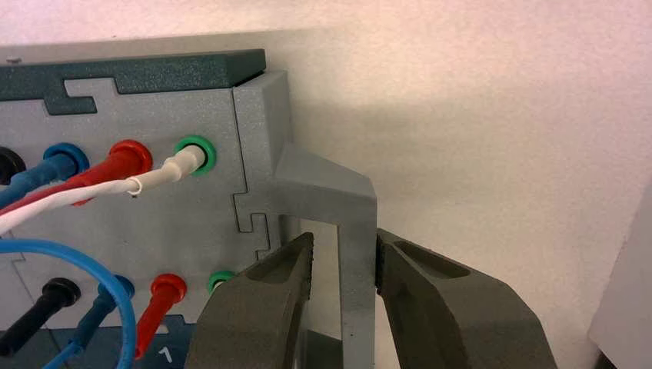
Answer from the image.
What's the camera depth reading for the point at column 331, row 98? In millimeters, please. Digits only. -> 190
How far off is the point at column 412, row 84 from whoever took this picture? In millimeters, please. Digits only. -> 187
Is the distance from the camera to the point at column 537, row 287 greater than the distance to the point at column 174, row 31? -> yep
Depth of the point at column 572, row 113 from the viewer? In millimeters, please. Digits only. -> 193
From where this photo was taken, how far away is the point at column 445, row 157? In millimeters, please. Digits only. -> 205
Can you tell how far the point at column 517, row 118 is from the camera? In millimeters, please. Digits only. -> 195
